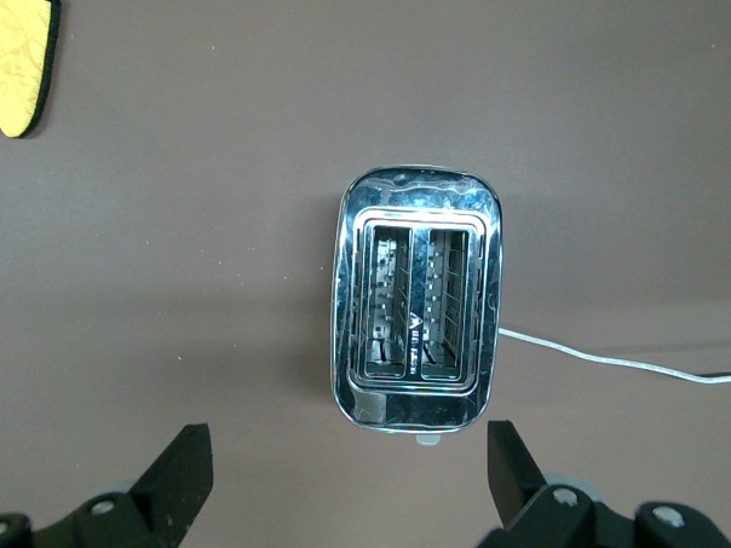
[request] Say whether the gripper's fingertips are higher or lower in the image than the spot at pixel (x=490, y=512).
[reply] Higher
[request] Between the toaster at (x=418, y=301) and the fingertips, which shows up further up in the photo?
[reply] The toaster at (x=418, y=301)
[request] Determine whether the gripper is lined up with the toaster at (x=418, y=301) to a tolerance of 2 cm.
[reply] No
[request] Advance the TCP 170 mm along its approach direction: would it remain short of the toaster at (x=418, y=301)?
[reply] Yes
